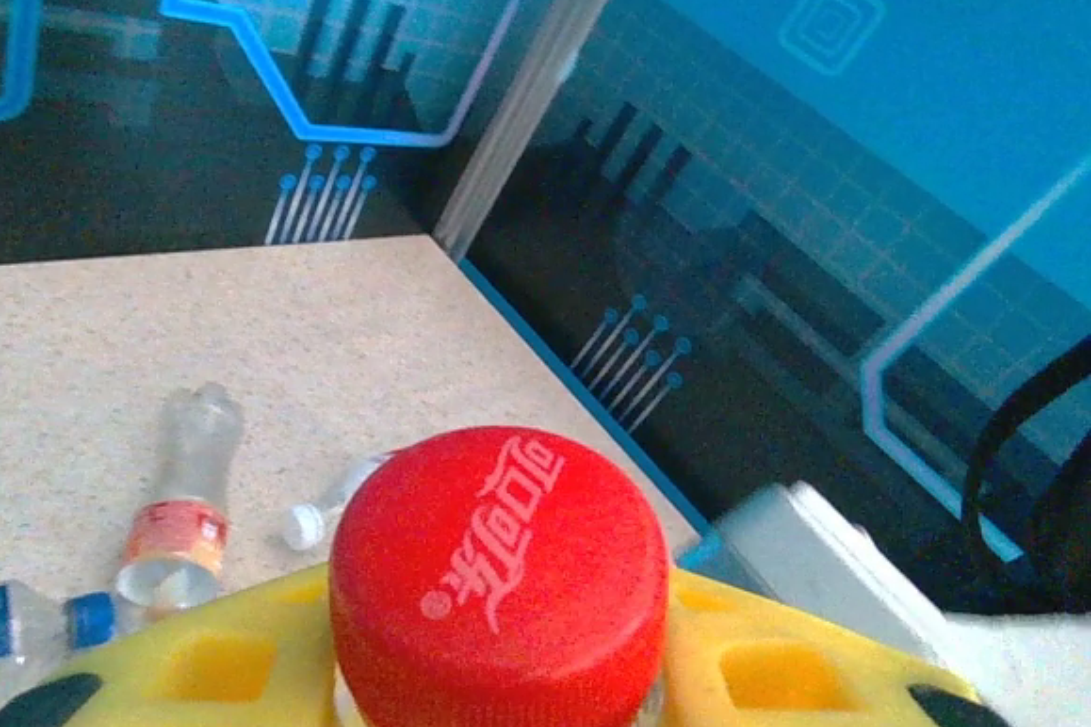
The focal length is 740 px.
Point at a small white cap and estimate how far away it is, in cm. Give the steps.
Pixel: (302, 524)
Opposite edges: (303, 503), (303, 550)
Size in the image = 550 − 503 = 47 px
Real size ≈ 3.4 cm
Distance from the camera = focal length × real size / size in the image = 740 × 3.4 / 47 = 53.5 cm
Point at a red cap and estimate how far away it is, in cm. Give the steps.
Pixel: (498, 569)
Opposite edges: (330, 605), (666, 605)
Size in the image = 666 − 330 = 336 px
Real size ≈ 3.0 cm
Distance from the camera = focal length × real size / size in the image = 740 × 3.0 / 336 = 6.6 cm
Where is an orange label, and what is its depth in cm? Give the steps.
Pixel: (179, 528)
Opposite edges: (132, 529), (226, 539)
Size in the image = √((226 − 132)² + (539 − 529)²) = 95 px
Real size ≈ 5.9 cm
Distance from the camera = focal length × real size / size in the image = 740 × 5.9 / 95 = 46.0 cm
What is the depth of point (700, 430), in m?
0.84
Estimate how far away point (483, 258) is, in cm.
102.0
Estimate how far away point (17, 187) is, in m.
0.60
